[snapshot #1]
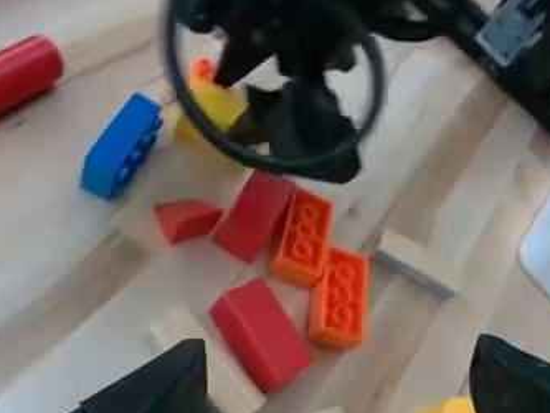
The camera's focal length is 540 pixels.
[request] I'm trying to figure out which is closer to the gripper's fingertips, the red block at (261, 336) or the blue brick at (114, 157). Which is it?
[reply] the red block
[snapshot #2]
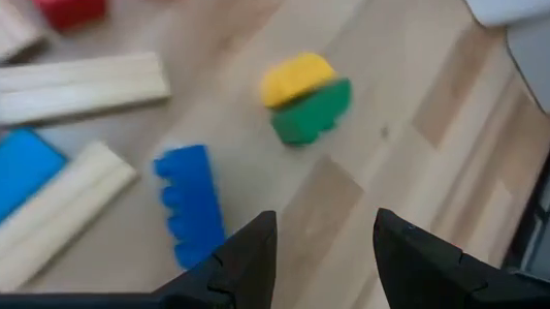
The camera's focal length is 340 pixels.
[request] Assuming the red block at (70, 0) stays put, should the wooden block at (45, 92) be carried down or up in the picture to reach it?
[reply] up
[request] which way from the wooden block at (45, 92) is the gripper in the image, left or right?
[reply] right
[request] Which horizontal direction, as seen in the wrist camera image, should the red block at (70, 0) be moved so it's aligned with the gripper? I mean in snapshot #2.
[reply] right
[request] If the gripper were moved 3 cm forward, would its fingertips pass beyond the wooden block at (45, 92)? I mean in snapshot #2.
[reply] no
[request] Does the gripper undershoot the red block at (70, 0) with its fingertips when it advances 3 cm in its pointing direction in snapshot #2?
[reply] yes
